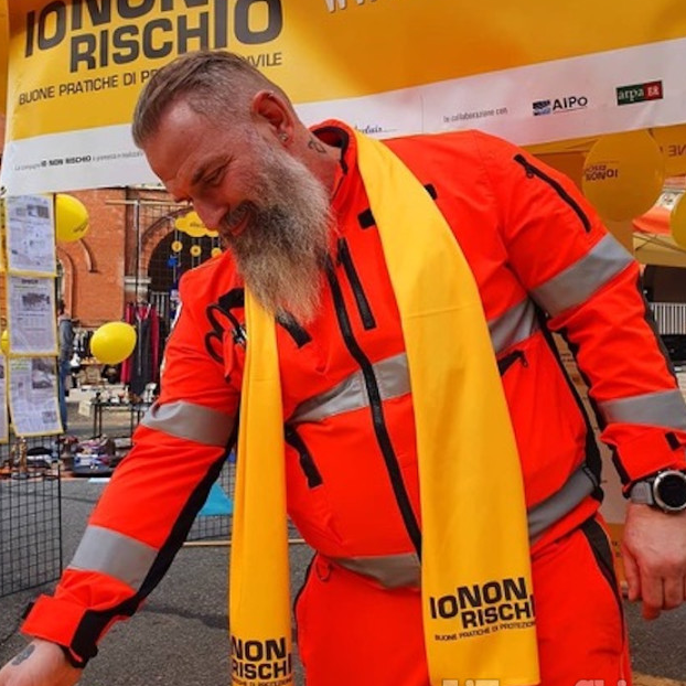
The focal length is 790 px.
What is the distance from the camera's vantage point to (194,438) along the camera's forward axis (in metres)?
1.73

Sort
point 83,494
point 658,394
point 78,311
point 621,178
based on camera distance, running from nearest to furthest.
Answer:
point 658,394 < point 621,178 < point 83,494 < point 78,311

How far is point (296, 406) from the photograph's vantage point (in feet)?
5.23

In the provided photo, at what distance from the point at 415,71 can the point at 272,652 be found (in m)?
1.75

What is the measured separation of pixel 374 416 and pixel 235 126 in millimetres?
642

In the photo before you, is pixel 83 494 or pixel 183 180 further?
pixel 83 494

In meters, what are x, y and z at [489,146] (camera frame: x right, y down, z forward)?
(0.30, -0.40, 1.61)

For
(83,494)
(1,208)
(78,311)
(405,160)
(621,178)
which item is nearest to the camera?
(405,160)

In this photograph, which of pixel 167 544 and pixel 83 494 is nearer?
pixel 167 544

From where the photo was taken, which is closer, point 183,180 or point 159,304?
point 183,180

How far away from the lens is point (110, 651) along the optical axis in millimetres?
3894

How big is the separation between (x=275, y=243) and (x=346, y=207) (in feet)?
0.56

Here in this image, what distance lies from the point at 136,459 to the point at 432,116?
4.70 ft

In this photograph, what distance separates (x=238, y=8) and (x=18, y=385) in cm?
303

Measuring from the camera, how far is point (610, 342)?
145 cm

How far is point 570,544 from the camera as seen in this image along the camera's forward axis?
1501 millimetres

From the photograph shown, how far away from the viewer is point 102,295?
21.8m

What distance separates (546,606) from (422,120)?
158 centimetres

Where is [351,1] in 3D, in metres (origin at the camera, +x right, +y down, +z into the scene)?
(0.03, -1.08, 2.48)

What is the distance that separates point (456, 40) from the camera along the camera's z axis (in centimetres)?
238

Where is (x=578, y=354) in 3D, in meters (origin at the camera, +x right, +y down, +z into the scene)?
(0.45, 0.02, 1.51)

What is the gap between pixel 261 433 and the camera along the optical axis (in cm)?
155

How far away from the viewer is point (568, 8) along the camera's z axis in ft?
7.26
